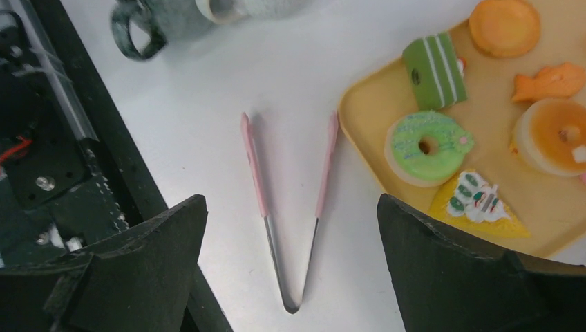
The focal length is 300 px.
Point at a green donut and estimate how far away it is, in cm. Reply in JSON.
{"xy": [430, 142], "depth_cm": 26.7}
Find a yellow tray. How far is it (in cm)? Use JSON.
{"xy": [544, 197], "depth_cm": 27.0}
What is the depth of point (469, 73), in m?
0.295
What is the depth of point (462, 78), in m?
0.267
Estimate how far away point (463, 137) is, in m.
0.250
